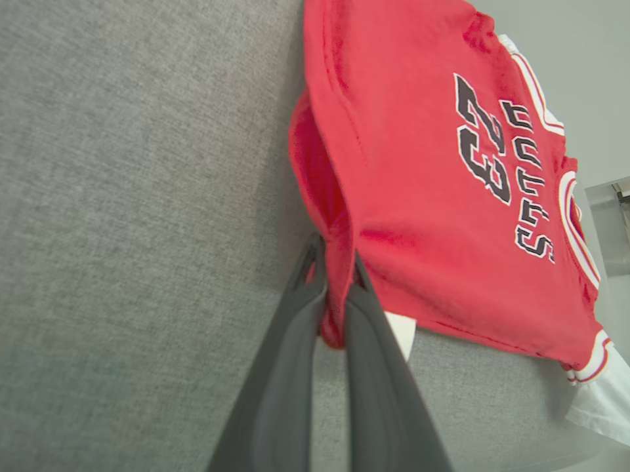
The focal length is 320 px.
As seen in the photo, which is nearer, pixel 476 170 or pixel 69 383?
pixel 69 383

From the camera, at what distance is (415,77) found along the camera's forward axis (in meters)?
0.214

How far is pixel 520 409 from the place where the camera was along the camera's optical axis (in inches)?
10.09

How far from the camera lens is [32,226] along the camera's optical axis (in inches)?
3.54

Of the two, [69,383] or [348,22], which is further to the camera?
[348,22]

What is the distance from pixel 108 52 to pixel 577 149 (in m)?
1.205

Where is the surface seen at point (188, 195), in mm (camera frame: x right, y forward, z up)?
(-45, 115, 15)

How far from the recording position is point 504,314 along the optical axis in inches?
7.69

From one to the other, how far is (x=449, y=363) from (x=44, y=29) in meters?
0.244

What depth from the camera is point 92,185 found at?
0.324ft

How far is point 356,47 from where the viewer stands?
16.8 centimetres

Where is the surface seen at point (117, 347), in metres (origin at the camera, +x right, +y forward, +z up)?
(-0.062, 0.101, -0.035)

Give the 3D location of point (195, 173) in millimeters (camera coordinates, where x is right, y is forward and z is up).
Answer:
(-44, 117, 23)

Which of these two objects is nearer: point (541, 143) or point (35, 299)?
point (35, 299)

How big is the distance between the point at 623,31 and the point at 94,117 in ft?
3.120

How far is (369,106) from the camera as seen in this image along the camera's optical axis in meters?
0.169

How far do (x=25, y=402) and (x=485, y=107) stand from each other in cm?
34.3

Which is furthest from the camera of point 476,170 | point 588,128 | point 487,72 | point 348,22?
point 588,128

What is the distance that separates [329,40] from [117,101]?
0.105 meters

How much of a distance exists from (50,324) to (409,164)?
17.5 cm

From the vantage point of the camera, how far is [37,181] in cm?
9.1

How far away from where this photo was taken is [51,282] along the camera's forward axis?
92mm

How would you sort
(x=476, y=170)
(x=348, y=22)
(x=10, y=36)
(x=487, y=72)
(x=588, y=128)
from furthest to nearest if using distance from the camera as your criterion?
(x=588, y=128)
(x=487, y=72)
(x=476, y=170)
(x=348, y=22)
(x=10, y=36)
